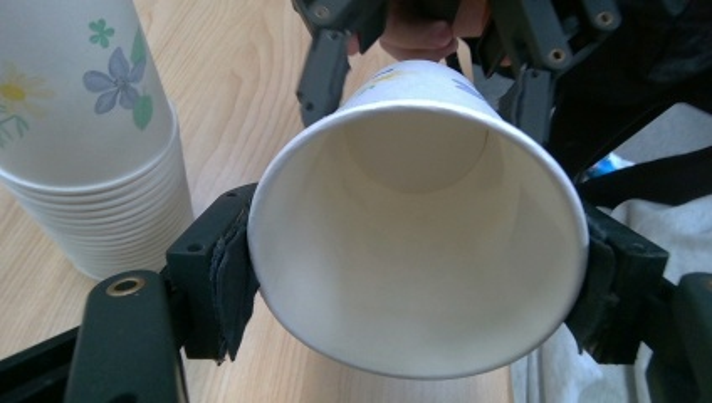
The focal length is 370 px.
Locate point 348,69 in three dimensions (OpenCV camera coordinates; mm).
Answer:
(-3, -49, 135)

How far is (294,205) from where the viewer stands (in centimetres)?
9.3

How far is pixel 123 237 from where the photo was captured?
17.7cm

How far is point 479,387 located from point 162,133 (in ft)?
0.769

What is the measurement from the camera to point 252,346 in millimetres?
212

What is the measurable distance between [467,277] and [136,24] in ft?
0.449

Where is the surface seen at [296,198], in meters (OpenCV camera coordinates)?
(-0.015, -0.001, 0.093)

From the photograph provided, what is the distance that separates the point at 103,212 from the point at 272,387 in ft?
0.415

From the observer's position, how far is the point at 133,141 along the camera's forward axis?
14.2 centimetres

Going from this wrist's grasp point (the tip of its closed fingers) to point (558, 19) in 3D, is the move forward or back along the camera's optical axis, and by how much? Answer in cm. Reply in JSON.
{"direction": "forward", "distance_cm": 2.0}

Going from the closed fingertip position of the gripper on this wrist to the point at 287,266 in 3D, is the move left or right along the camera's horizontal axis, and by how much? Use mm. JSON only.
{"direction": "left", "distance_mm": 26}

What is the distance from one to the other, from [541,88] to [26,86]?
0.161 metres

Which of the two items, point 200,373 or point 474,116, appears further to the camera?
point 200,373

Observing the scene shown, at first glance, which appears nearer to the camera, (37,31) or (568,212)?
(568,212)

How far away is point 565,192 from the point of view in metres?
0.068

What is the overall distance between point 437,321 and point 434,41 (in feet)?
0.448

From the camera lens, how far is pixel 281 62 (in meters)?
0.363

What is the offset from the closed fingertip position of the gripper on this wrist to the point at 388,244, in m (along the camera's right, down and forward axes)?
(0.001, 0.006, 0.004)

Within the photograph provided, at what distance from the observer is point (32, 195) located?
5.63 inches

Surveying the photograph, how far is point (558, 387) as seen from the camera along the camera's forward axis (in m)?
0.217

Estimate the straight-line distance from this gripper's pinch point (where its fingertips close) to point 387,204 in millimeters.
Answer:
25

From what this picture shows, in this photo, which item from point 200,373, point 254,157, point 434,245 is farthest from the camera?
point 254,157

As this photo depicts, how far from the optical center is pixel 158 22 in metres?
0.350

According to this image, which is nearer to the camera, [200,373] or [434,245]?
[434,245]

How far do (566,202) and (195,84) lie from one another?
0.322 meters

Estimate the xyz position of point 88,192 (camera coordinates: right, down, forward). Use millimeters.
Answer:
(-106, -4, 144)

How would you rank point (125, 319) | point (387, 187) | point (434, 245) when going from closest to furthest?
point (125, 319) → point (434, 245) → point (387, 187)
